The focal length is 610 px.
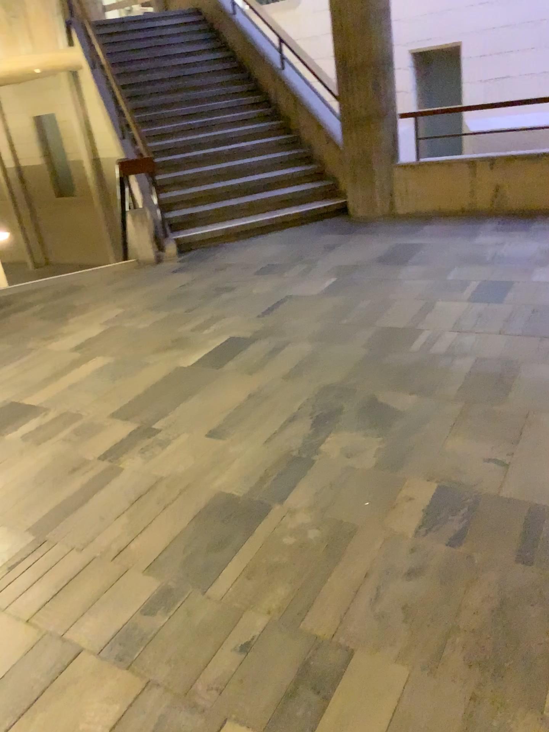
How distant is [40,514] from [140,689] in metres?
0.99

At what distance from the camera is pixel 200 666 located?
5.36 feet

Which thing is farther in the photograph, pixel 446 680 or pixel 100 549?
pixel 100 549

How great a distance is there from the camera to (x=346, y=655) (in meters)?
1.60

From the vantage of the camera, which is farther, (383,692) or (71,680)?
(71,680)

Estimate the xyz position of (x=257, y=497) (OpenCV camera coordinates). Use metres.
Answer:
(-0.06, 0.52, 2.27)

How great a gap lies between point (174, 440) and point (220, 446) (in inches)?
9.5

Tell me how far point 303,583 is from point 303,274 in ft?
10.4

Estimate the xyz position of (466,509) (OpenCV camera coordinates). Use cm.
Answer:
(65, 51, 204)

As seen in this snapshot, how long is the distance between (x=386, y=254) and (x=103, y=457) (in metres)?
3.03

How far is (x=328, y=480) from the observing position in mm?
2309

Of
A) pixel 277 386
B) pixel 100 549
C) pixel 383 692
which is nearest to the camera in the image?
pixel 383 692

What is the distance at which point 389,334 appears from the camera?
3.47 m

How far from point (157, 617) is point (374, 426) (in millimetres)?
1220

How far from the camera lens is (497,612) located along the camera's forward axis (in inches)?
64.8

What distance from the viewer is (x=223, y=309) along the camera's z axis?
14.0 ft

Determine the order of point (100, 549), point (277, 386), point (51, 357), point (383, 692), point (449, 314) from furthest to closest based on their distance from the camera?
point (51, 357) → point (449, 314) → point (277, 386) → point (100, 549) → point (383, 692)

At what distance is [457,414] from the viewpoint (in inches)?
102

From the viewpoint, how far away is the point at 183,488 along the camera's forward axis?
7.86 ft

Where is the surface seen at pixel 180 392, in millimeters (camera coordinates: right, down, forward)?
(-490, 177, 3193)

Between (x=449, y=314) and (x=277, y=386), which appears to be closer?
(x=277, y=386)

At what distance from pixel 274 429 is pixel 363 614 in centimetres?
111

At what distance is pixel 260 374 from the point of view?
3240 mm
